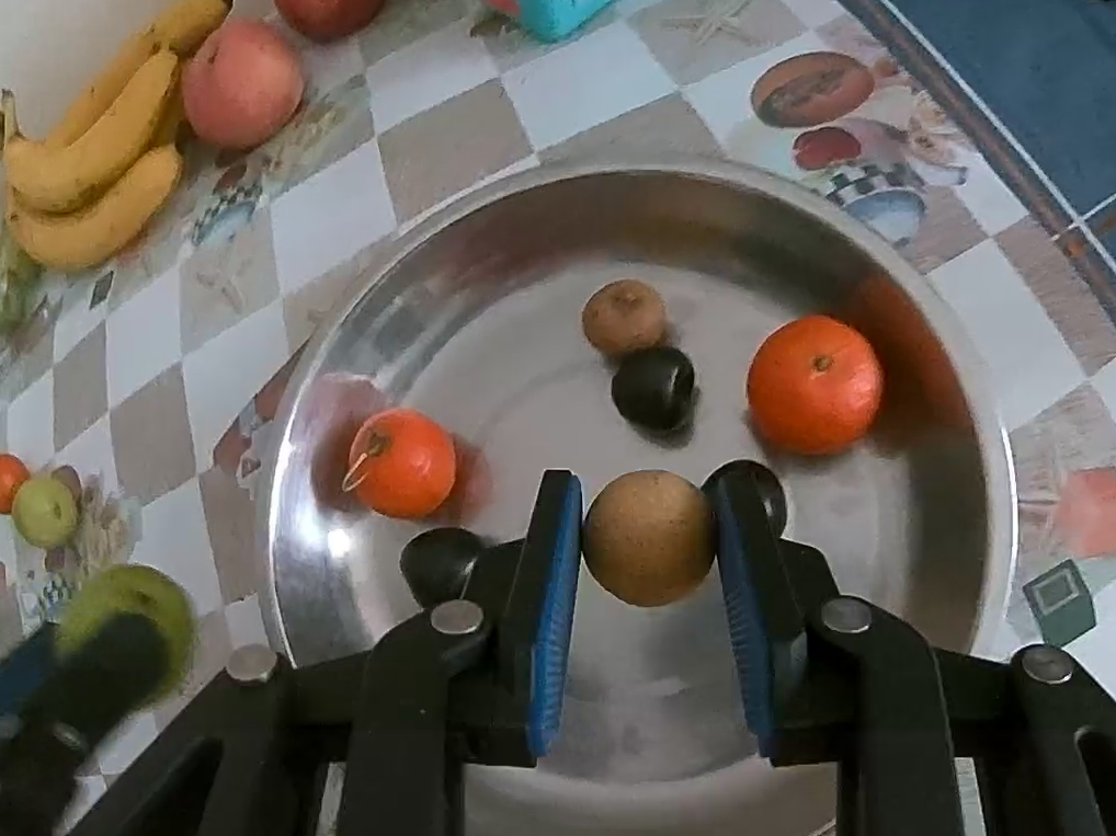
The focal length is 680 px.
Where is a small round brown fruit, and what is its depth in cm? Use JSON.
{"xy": [628, 313], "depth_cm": 21.3}
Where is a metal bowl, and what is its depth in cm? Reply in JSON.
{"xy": [652, 803], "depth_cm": 16.5}
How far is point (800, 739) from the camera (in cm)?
6.6
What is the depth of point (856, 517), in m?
0.192
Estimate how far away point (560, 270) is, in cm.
24.4
